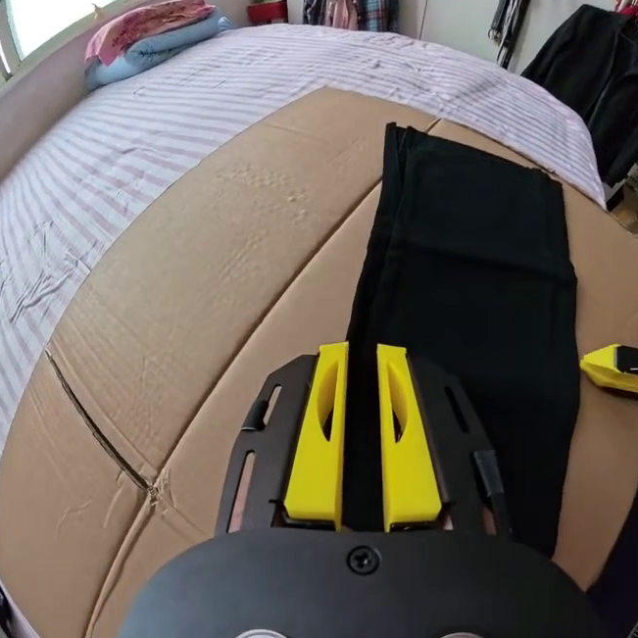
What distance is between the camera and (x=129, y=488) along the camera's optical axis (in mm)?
227

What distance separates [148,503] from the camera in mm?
220

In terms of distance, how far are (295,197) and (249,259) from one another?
111 mm

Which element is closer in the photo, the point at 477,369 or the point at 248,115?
the point at 477,369

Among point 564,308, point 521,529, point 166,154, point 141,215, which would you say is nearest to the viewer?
point 521,529

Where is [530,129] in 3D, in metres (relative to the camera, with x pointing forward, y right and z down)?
(0.481, 0.517, -0.513)

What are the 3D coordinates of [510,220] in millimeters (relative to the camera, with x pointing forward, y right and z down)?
(312, 259, -146)

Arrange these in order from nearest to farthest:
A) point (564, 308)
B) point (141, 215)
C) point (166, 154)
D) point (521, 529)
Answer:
point (521, 529)
point (564, 308)
point (141, 215)
point (166, 154)

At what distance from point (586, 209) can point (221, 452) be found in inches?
26.52

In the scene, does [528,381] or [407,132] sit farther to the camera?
[407,132]

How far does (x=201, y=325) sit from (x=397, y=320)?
0.689 feet

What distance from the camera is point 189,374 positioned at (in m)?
0.272

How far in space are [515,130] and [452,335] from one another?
2.046ft

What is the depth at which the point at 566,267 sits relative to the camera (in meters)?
0.277

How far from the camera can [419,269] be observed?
28.9cm

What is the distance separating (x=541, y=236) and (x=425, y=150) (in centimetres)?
22.4

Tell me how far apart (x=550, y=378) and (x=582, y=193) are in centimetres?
42.9

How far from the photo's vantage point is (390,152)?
15.14 inches

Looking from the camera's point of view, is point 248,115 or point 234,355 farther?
point 248,115

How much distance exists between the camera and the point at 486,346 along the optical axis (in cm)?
24.6

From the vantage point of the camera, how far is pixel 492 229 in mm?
306

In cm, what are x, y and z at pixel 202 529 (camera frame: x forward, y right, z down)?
(20.8, -12.2, 19.8)

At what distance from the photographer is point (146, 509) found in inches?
8.57
